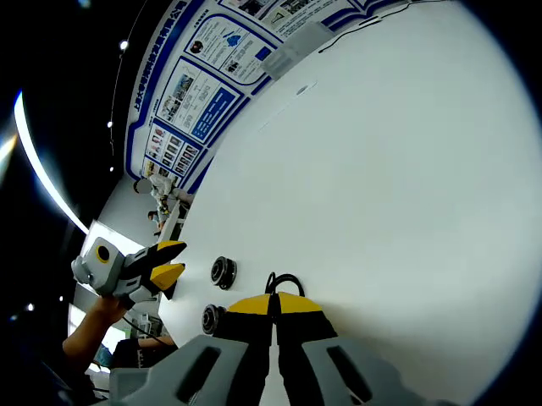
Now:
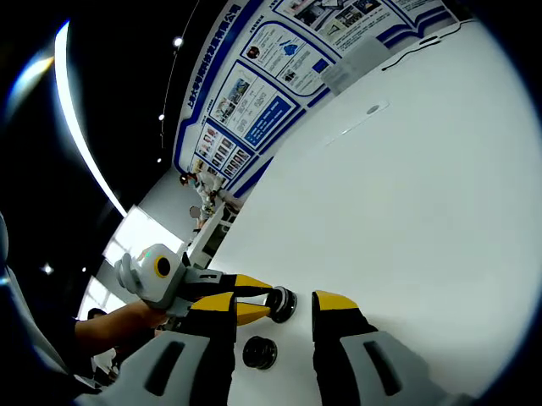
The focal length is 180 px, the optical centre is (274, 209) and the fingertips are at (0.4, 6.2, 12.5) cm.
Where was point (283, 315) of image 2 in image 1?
[225, 280]
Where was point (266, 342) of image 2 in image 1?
[216, 308]
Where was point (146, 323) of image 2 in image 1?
[109, 317]
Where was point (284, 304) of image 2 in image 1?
[224, 270]
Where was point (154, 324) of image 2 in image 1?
[116, 315]
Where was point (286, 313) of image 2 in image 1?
[228, 279]
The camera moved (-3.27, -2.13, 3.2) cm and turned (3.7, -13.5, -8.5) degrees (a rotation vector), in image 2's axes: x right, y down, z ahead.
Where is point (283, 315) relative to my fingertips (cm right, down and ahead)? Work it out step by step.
In image 1: (225, 280)
Lens distortion: too large to triangulate
Estimated depth ≈ 17.5 cm
Right of the camera ≈ 1.0 cm
Down from the camera ≈ 11.7 cm
Offset = (right, down, depth) - fingertips = (1.0, 11.7, 17.5) - (0.4, 6.2, 12.5) = (0.6, 5.5, 5.0) cm
Would closing now pinch that exact spot? no
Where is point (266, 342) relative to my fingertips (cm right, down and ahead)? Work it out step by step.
In image 1: (216, 308)
Lens distortion: too large to triangulate
Estimated depth ≈ 15.5 cm
Right of the camera ≈ -0.9 cm
Down from the camera ≈ 14.3 cm
Offset = (right, down, depth) - fingertips = (-0.9, 14.3, 15.5) - (0.4, 6.2, 12.5) = (-1.3, 8.1, 3.0) cm
Would closing now pinch that exact spot? no
